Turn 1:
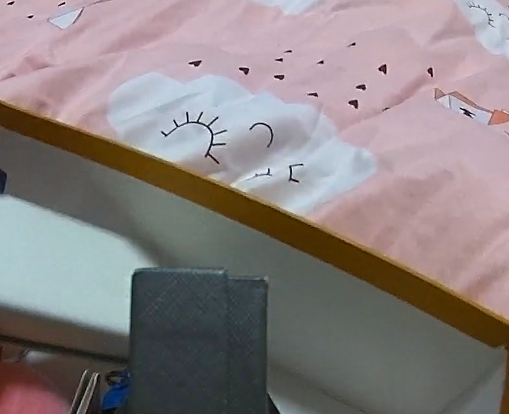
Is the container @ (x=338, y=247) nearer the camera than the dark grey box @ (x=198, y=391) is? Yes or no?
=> no
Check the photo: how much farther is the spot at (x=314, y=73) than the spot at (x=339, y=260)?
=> 27.1 cm
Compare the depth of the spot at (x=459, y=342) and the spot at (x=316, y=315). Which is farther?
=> the spot at (x=316, y=315)
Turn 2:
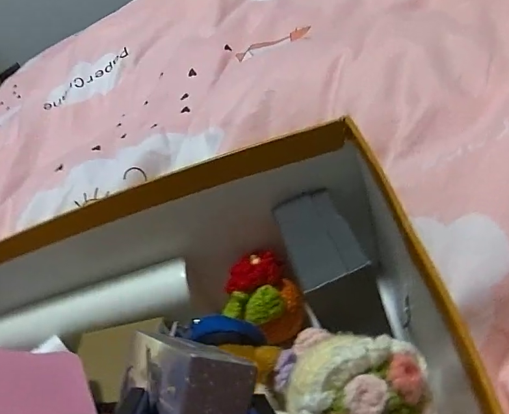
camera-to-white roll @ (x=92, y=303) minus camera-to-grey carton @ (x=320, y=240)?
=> 4.3 cm
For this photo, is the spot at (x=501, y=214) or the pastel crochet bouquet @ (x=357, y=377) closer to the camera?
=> the pastel crochet bouquet @ (x=357, y=377)
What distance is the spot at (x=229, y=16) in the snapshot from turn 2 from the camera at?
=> 70.5 cm
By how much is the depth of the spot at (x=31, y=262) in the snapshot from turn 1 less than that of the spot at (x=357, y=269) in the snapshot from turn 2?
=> 3.8 cm
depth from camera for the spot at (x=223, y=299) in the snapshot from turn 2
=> 29.2 cm
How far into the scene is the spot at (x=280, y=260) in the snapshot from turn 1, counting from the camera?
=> 21.6 cm
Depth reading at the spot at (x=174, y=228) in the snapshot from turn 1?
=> 23.3 cm
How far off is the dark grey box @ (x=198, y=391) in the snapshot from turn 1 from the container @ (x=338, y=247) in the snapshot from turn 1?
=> 11.8 cm
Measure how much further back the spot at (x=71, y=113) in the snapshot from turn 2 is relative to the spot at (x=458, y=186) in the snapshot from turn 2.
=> 42.6 cm
